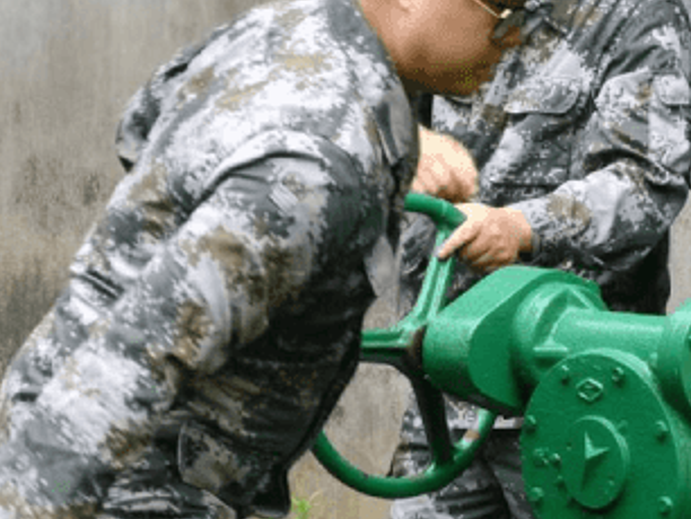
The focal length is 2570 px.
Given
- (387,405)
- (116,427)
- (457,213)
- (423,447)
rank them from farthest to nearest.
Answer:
(387,405)
(423,447)
(457,213)
(116,427)

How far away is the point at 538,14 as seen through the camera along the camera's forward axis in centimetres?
347

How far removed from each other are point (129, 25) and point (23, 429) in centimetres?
354

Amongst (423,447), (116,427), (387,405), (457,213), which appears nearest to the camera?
(116,427)

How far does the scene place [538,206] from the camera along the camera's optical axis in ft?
13.2

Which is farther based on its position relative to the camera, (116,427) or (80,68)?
(80,68)

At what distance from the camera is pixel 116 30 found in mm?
6415

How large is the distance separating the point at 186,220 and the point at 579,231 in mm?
1075

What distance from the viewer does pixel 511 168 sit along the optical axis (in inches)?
169

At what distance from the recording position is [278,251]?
294cm

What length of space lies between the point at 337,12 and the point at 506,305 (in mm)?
437

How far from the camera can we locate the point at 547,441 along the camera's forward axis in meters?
3.21

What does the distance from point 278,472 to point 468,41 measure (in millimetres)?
631

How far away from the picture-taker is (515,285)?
11.0 feet

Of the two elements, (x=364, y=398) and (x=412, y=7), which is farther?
(x=364, y=398)

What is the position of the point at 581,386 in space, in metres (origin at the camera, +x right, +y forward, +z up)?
(0.29, 3.16, -0.16)

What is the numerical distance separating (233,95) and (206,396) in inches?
15.8

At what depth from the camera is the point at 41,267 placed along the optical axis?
663 cm

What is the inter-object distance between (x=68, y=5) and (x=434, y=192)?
9.26ft

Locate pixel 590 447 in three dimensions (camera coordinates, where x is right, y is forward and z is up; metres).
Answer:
(0.30, 3.14, -0.23)

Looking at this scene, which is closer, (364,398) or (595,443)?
(595,443)

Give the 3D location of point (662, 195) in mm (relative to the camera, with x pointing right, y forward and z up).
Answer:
(508, 4122, 103)

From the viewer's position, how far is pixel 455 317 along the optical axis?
3.34 m
